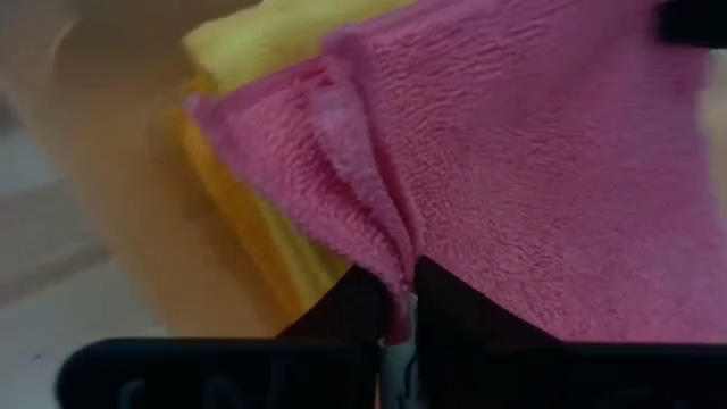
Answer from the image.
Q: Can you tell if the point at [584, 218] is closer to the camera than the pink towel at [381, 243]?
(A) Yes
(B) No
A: B
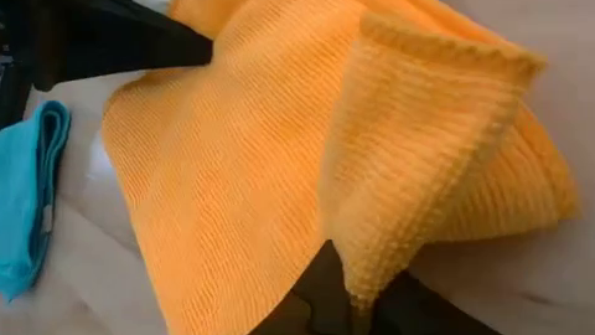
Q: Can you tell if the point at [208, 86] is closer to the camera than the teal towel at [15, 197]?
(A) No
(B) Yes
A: B
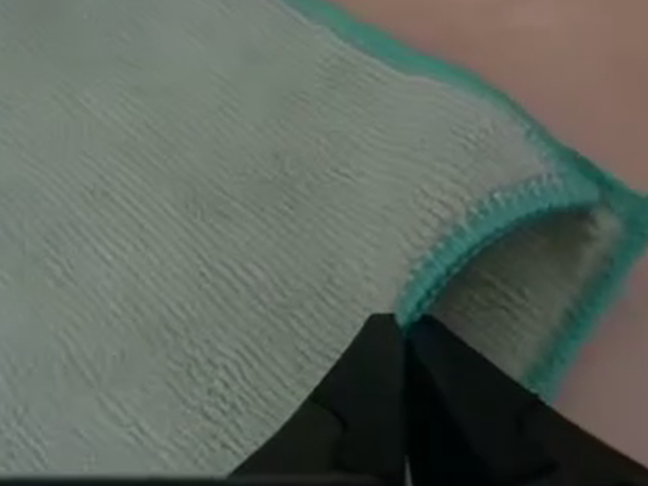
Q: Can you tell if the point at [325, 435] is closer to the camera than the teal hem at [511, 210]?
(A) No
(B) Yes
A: B
